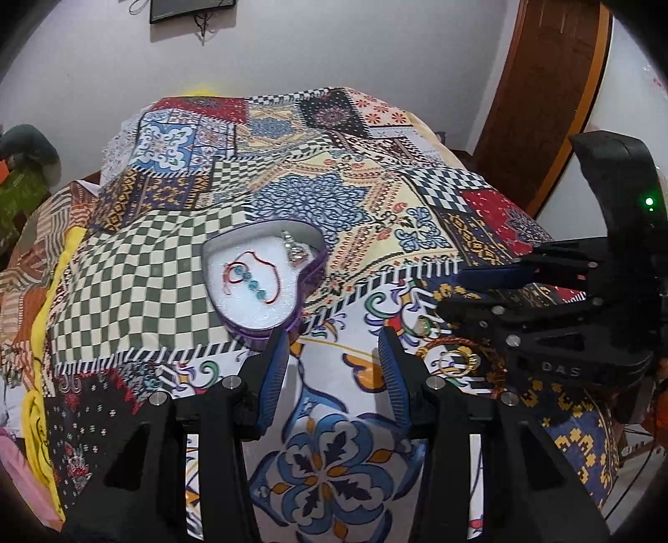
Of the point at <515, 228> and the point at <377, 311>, the point at <377, 311> is higher.
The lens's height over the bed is 6.9 inches.
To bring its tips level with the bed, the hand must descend 1.9 inches.
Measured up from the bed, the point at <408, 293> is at 1.2 inches.
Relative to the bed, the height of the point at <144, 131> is 1.4 inches.
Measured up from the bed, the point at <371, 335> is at 1.3 inches.
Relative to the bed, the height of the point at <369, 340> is 1.3 inches.
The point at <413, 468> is 1.9 inches above the bed.
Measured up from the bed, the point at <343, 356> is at 1.1 inches.
